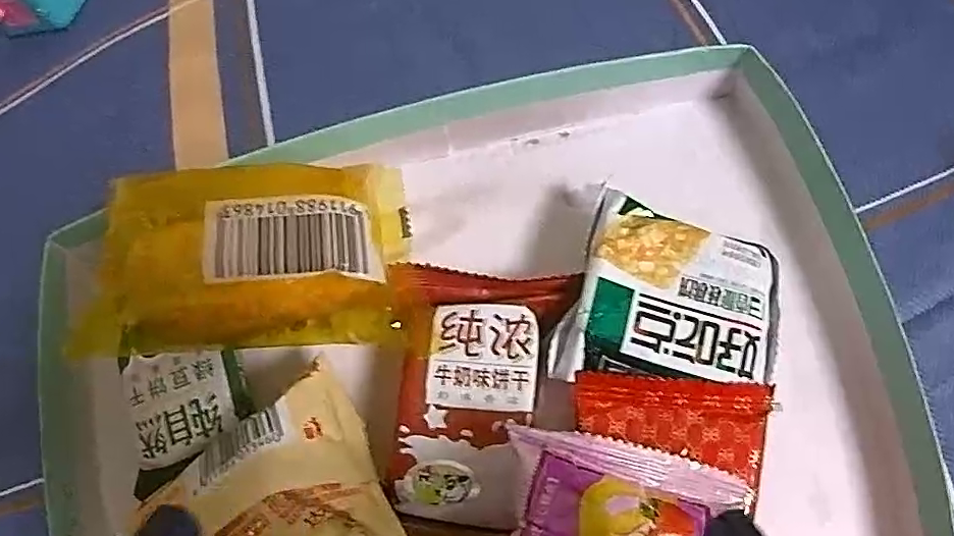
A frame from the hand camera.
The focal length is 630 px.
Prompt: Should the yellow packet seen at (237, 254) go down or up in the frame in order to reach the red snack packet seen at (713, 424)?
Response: down

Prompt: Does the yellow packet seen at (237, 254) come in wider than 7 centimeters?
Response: nope

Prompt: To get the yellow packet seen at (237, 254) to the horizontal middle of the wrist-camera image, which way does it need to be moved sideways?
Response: right

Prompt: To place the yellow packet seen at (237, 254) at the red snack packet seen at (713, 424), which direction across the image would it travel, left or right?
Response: right

